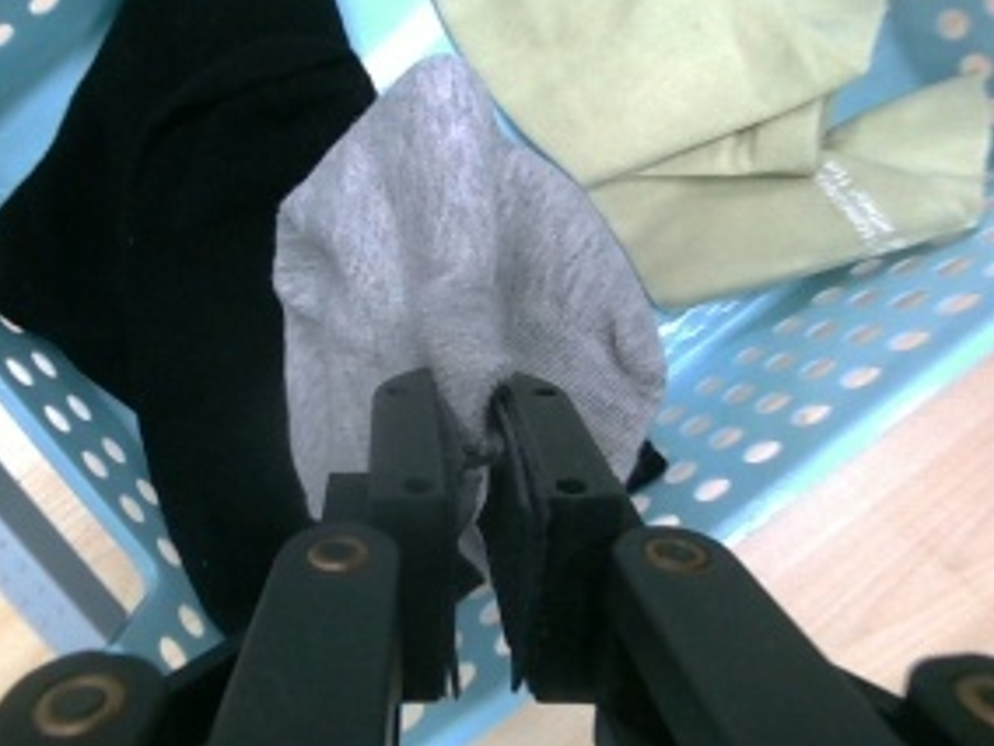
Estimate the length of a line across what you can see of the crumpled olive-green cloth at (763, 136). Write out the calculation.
Actual span ~ 13.4 cm
Endpoints: (526, 136), (992, 136)
Apparent span = 992 - 526 = 466 px
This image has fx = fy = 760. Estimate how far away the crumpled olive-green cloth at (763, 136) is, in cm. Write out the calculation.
Depth = focal length * actual span / apparent span = 760 * 13.4 / 466 = 21.9 cm
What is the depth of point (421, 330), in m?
0.127
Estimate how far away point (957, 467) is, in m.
0.265
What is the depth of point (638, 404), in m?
0.144
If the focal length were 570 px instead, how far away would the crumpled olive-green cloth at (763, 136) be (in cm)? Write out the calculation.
Depth = focal length * actual span / apparent span = 570 * 13.4 / 466 = 16.4 cm
